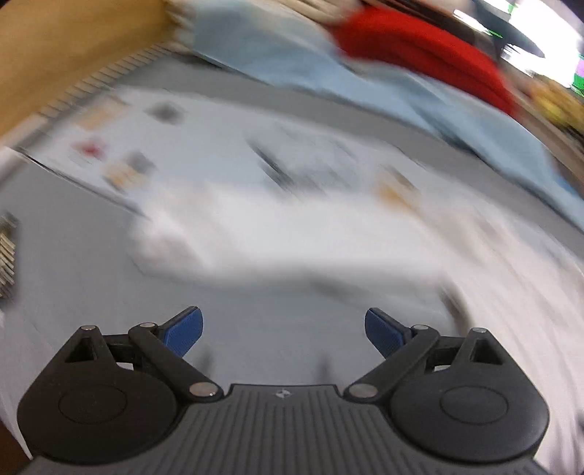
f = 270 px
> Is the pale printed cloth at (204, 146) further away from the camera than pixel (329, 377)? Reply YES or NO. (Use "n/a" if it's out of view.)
YES
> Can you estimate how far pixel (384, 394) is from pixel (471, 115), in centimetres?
about 74.6 centimetres
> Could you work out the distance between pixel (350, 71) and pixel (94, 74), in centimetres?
about 75.1 centimetres
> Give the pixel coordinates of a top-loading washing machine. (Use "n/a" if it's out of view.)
n/a
